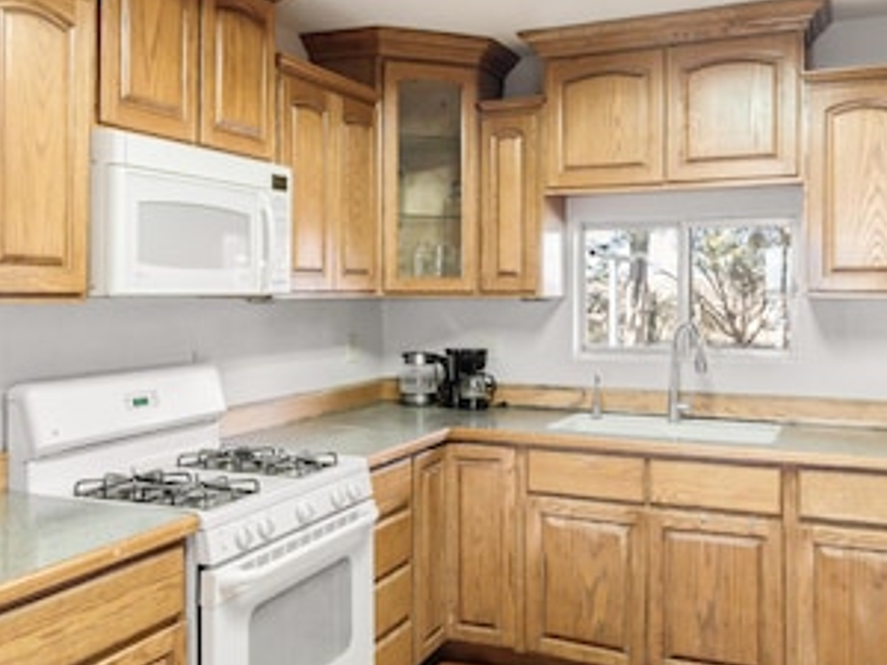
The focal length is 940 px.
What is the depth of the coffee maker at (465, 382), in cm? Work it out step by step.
Edges: (468, 347), (468, 409)
Actual span ≈ 25.9 cm
Span in the image = 409 - 347 = 62 px
Distance = focal length * actual span / span in the image = 940 * 25.9 / 62 = 392.7 cm
